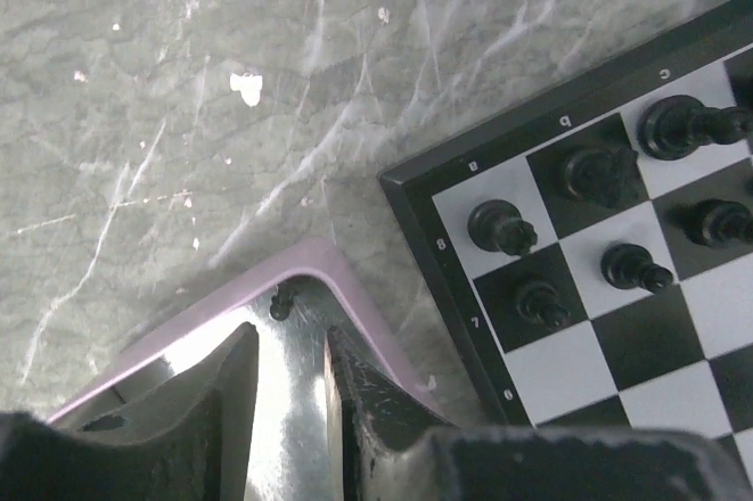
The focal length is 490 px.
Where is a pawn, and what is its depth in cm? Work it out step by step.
Position in the image: (629, 268)
Edge pixels: (602, 264), (670, 271)
Span in pixels = √((670 − 602)² + (271 − 264)²) = 68 px
Real span ≈ 2.1 cm
Distance = focal length × real span ÷ span in pixels = 490 × 2.1 ÷ 68 = 15.1 cm
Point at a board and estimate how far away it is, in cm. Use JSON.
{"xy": [672, 359], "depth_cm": 17.5}
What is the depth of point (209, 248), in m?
0.195
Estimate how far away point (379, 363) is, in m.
0.193
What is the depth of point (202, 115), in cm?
18.2
